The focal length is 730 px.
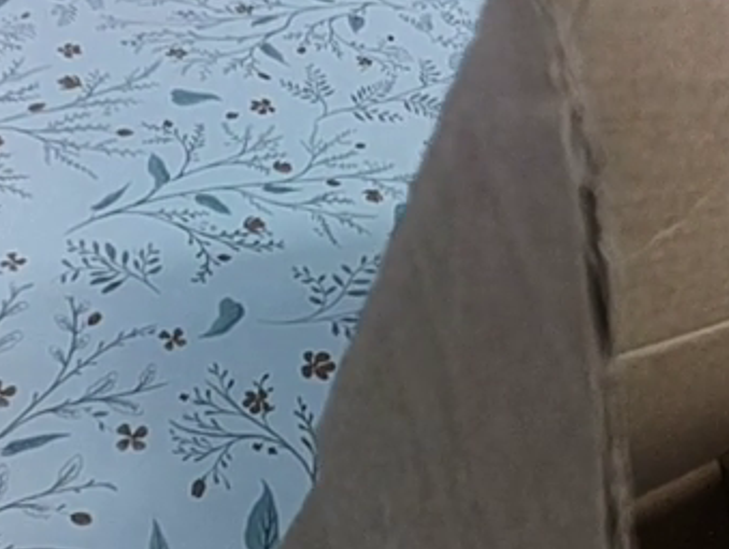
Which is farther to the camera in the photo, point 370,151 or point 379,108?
point 379,108

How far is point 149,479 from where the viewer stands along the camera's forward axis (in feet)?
0.919

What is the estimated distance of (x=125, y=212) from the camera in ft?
1.226

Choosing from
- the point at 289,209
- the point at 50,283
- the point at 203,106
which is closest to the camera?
the point at 50,283

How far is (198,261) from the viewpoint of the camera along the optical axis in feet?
1.191

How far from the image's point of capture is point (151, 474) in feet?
0.923

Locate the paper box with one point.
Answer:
[472,483]

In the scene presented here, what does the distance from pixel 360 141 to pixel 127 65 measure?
164 mm

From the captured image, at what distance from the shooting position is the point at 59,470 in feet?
0.891

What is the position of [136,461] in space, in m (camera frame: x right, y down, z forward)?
(-0.094, 0.075, 0.283)

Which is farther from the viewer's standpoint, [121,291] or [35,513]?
[121,291]

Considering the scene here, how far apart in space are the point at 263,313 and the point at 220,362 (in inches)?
1.44

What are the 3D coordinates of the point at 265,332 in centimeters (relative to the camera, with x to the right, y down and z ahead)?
(-4.7, 2.7, 34.4)

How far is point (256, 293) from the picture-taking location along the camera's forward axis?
1.175 feet

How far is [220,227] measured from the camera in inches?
15.09

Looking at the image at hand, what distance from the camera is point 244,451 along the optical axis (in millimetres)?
299

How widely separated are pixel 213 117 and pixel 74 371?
0.660 feet

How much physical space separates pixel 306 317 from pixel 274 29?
0.275 meters
